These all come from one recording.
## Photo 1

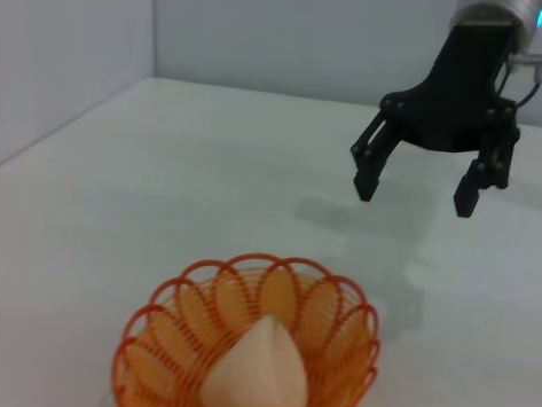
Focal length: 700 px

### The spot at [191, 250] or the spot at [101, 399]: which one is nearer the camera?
spot at [101, 399]

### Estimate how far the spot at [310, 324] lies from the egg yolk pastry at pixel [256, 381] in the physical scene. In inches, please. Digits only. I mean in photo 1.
3.3

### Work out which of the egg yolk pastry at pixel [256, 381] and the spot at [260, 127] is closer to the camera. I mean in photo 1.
egg yolk pastry at pixel [256, 381]

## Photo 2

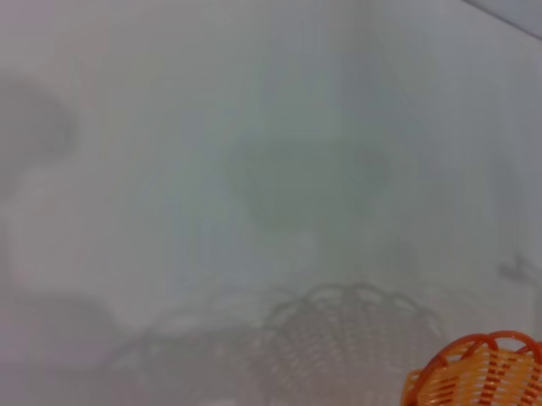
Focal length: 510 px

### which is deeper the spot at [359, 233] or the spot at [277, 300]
spot at [359, 233]

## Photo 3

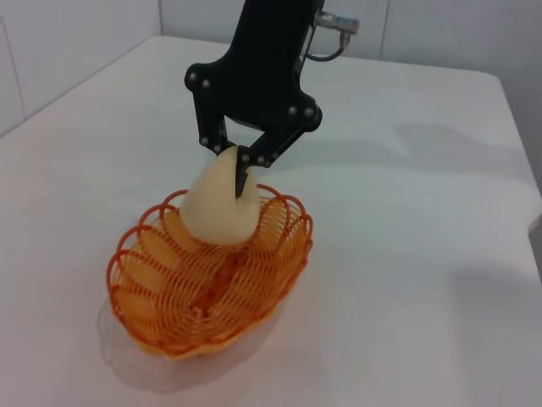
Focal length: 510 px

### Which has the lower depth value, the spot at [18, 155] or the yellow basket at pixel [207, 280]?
yellow basket at pixel [207, 280]

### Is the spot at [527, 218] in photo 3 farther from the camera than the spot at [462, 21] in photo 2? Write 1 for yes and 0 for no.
1

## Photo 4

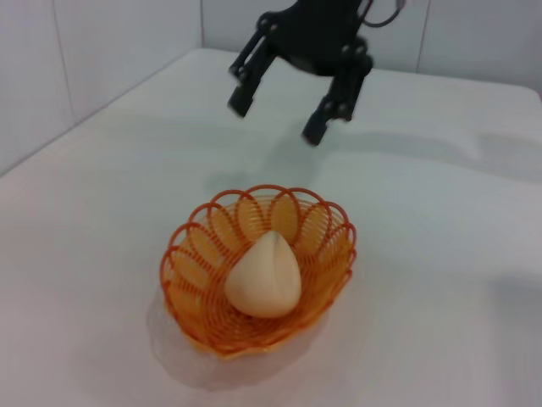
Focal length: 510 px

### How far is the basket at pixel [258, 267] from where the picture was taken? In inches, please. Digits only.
13.3

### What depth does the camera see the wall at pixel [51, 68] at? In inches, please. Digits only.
21.8

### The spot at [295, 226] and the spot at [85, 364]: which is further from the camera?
spot at [295, 226]

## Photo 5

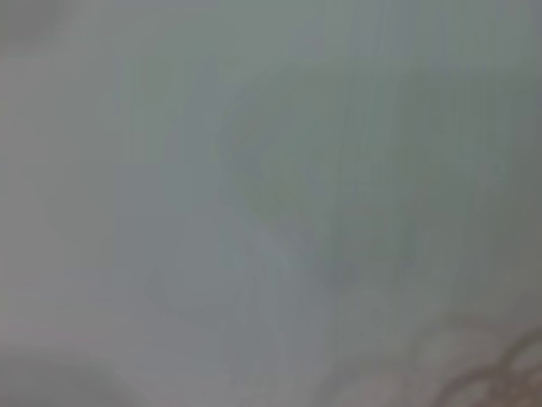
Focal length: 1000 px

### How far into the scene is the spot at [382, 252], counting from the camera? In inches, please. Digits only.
8.2

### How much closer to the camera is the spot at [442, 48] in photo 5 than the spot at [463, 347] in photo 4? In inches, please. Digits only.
5.2

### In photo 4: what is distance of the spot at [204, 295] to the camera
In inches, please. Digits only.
14.4

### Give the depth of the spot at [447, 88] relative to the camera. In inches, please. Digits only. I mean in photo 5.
8.7

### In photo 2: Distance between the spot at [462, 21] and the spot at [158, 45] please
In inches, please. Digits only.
10.4

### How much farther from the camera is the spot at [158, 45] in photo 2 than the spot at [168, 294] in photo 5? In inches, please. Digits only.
2.4

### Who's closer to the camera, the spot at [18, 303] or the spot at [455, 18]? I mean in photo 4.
spot at [18, 303]

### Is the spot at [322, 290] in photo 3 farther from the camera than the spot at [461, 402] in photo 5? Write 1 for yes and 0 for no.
1

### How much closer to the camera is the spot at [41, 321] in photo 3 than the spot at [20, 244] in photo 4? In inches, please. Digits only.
3.1

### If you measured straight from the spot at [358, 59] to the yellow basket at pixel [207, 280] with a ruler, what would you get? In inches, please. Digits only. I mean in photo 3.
22.3

